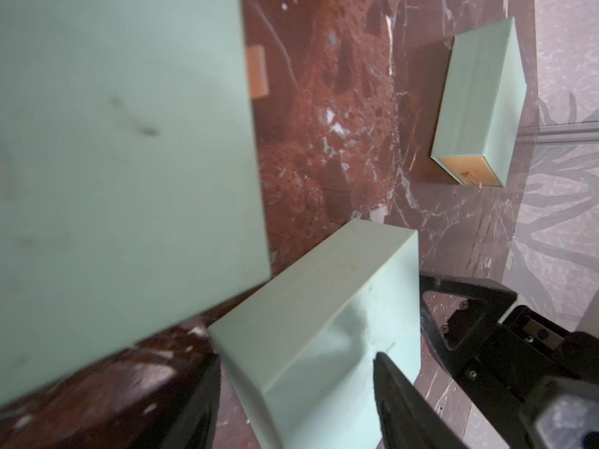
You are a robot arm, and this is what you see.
> Would the gripper still be short of the mint-green drawer-style jewelry box at pixel (485, 89) after advancing 100 millimetres in the direction it points?
yes
> Compute the lateral displacement of the mint-green drawer-style jewelry box at pixel (485, 89) from the center of the fingertips.
134 millimetres to the right
> To aim straight at the mint-green drawer-style jewelry box at pixel (485, 89), how far up or down in the gripper's frame should the gripper travel?
87 millimetres up
